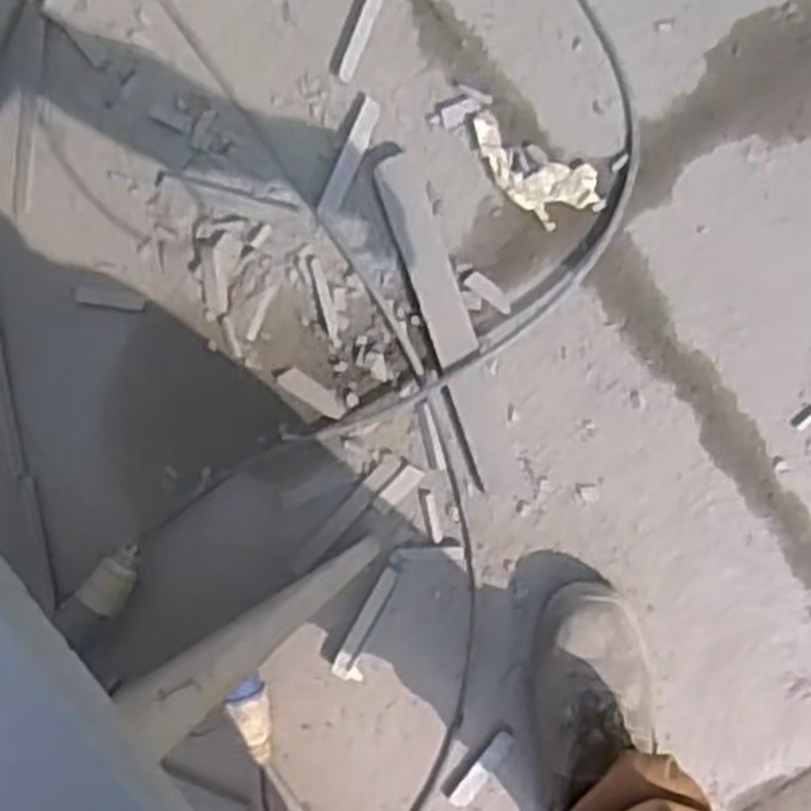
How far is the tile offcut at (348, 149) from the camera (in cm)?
102.0
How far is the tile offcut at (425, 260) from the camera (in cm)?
102.6
